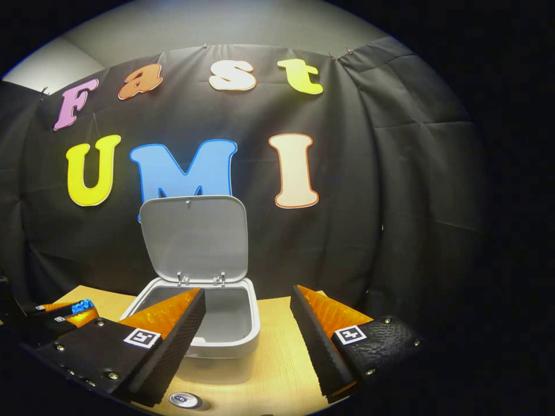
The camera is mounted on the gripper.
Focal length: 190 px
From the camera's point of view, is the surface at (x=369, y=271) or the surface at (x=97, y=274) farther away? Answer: the surface at (x=369, y=271)
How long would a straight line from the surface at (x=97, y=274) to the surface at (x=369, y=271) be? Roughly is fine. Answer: 1.17 m
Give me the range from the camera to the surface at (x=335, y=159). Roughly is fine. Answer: 0.65 m
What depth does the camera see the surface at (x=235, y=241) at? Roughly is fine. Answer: 0.31 m
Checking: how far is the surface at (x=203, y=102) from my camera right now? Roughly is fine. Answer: 0.49 m
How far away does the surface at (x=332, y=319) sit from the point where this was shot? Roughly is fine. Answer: 0.09 m
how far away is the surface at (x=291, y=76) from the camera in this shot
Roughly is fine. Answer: 0.57 m
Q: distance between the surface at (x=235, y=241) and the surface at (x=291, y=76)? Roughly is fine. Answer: 0.74 m
